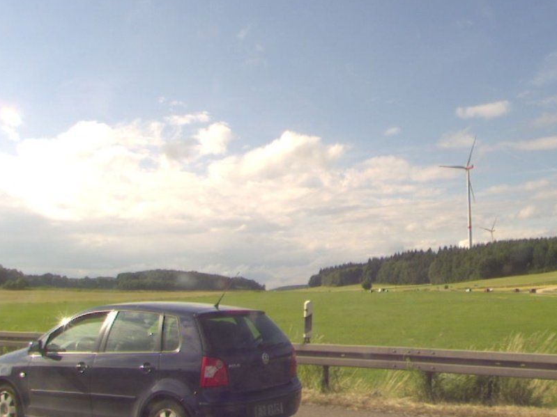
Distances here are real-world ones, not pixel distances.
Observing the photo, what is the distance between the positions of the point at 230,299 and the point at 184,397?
115cm

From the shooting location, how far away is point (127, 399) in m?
6.61

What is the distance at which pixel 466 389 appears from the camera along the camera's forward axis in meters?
9.06

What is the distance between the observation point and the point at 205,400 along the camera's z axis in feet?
19.9

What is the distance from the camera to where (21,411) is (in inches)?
297

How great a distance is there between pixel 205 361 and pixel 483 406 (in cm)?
439

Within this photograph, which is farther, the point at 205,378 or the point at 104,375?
the point at 104,375

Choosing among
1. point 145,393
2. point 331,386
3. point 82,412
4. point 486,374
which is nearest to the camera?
point 145,393

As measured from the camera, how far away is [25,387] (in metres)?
7.48

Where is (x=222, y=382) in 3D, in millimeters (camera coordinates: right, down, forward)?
(-494, 1488, 6038)

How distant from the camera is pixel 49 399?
724 centimetres

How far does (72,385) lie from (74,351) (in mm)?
476

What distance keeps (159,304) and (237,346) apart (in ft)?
3.23

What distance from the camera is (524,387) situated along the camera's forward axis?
361 inches

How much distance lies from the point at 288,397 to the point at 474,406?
3.33 meters

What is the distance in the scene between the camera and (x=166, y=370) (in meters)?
6.34

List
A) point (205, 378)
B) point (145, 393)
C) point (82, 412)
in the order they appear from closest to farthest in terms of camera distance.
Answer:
point (205, 378) → point (145, 393) → point (82, 412)

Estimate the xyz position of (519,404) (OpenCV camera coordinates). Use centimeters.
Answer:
(332, 258, 894)

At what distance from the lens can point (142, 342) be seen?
7132mm

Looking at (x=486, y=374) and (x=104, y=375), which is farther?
(x=486, y=374)

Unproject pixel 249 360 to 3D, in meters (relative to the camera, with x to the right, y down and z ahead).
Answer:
(-0.26, 1.36, 6.29)

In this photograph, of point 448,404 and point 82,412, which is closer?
point 82,412

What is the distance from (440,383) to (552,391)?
177cm
